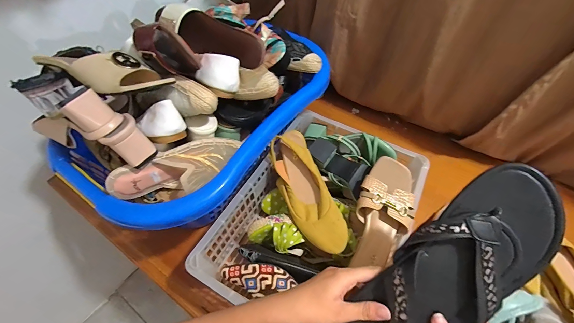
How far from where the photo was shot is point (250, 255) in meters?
0.52

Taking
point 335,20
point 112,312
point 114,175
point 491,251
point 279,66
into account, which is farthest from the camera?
point 112,312

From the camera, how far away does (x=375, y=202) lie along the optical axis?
0.46 metres

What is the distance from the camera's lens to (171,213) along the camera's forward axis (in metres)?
0.41

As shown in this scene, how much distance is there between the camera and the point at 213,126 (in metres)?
0.48

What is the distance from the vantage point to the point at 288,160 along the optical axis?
1.827ft

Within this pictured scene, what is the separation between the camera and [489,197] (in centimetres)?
28.9

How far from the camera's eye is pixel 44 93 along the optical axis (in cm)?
38.3

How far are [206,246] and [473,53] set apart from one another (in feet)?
2.20

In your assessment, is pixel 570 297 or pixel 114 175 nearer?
pixel 114 175

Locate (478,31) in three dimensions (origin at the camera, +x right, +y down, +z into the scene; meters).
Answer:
(0.386, -0.261, 0.519)

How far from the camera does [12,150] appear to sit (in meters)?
0.79

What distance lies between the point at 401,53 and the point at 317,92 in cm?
25.2

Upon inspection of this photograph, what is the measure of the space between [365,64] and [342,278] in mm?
583

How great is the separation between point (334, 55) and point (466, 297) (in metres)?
0.62

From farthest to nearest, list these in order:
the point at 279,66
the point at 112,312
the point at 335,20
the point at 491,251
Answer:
the point at 112,312 > the point at 335,20 > the point at 279,66 > the point at 491,251

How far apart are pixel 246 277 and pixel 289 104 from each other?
1.147 feet

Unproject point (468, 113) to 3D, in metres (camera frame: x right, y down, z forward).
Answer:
(0.464, -0.124, 0.660)

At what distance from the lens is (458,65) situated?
0.58 metres

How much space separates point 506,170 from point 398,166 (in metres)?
0.20

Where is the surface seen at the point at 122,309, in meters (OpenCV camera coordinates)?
(-0.747, 0.671, 1.169)

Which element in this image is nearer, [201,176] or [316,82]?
[201,176]

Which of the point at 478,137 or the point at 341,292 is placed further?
the point at 478,137
